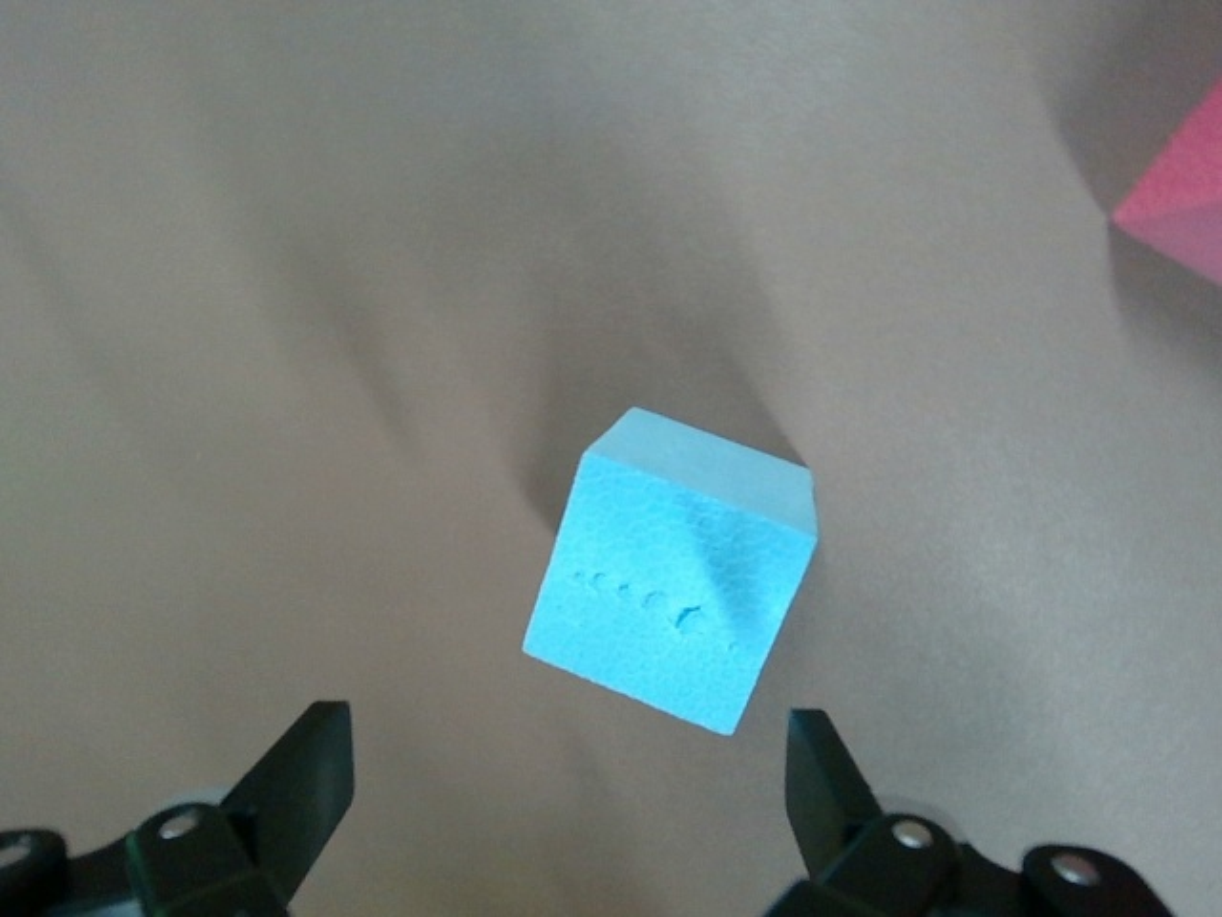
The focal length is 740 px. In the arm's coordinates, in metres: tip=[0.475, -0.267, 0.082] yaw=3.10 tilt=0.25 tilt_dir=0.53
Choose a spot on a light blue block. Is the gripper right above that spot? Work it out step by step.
Light blue block: pixel (690, 530)
Where the gripper would land: (601, 680)
Offset right in the picture ≈ 0.023 m
Offset up in the picture ≈ 0.043 m
Picture right, in the arm's axes = (cos(yaw), sin(yaw)) = (cos(3.10), sin(3.10)) = (-0.999, 0.042)
Picture up, in the arm's axes = (-sin(yaw), cos(yaw)) = (-0.042, -0.999)
Move = offset right × picture right + offset up × picture up = 0.023 × (-0.999, 0.042) + 0.043 × (-0.042, -0.999) = (-0.025, -0.042) m
Target = tip + move = (0.475, -0.267) + (-0.025, -0.042) = (0.450, -0.309) m
Length of the move = √((-0.025)² + (-0.042)²) = 0.049 m
Lined up (within 0.02 m)? 0.049 ≥ 0.02, so no
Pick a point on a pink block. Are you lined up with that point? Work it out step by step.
Pink block: pixel (1173, 209)
Where the gripper would land: (601, 680)
Offset right in the picture ≈ 0.127 m
Offset up in the picture ≈ 0.114 m
Picture right, in the arm's axes = (cos(yaw), sin(yaw)) = (cos(3.10), sin(3.10)) = (-0.999, 0.042)
Picture up, in the arm's axes = (-sin(yaw), cos(yaw)) = (-0.042, -0.999)
Move = offset right × picture right + offset up × picture up = 0.127 × (-0.999, 0.042) + 0.114 × (-0.042, -0.999) = (-0.132, -0.109) m
Target = tip + move = (0.475, -0.267) + (-0.132, -0.109) = (0.343, -0.376) m
Length of the move = √((-0.132)² + (-0.109)²) = 0.171 m
Lined up (within 0.02 m)? 0.171 ≥ 0.02, so no
